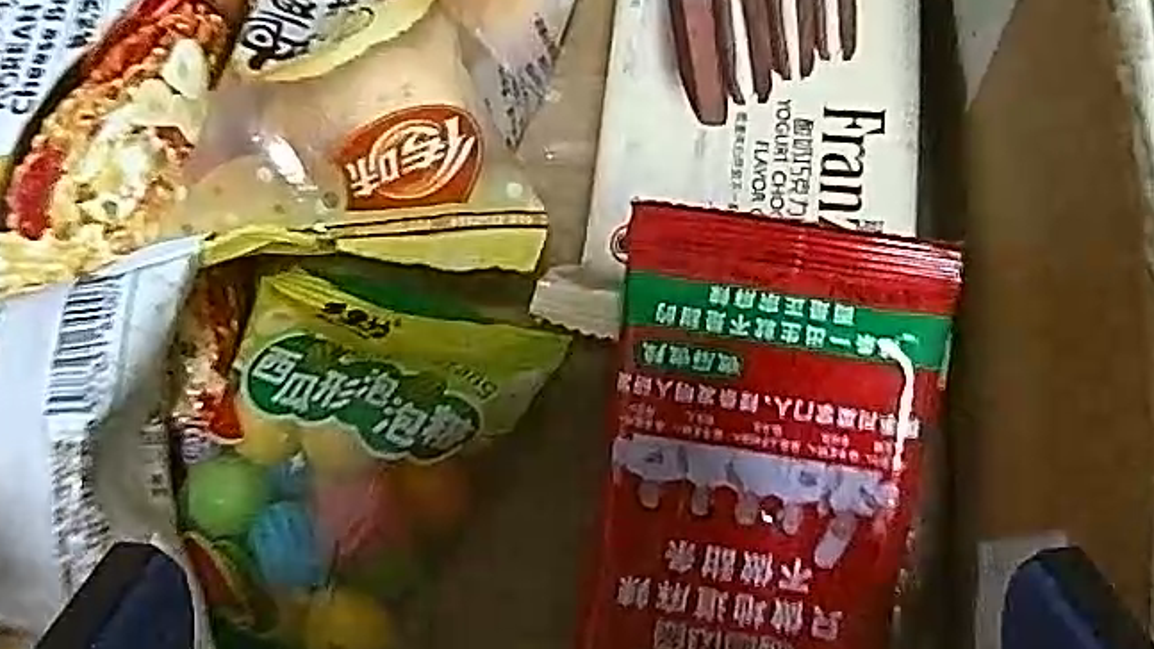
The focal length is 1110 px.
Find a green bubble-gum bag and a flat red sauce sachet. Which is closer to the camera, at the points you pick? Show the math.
Green bubble-gum bag: at (354, 471), depth ≈ 19.9 cm
Flat red sauce sachet: at (746, 560), depth ≈ 17.8 cm
Compare the depths: 17.8 < 19.9
Closer to the camera: flat red sauce sachet
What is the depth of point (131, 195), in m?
0.222
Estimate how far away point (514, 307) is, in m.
0.205
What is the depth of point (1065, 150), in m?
0.140
